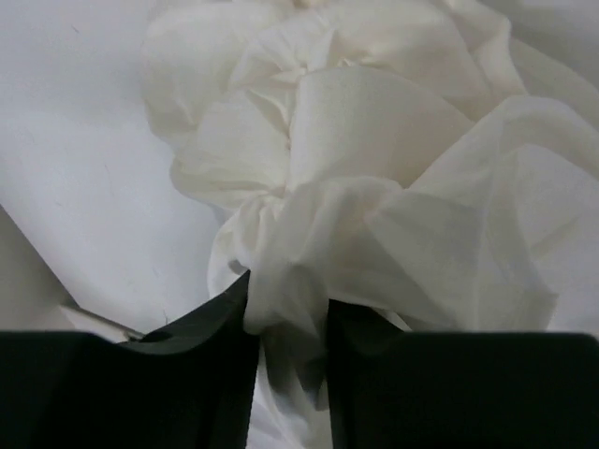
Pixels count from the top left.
Determine whether the clothing at (374,140) is within 4.2 cm of the end-effector fingertips. Nope
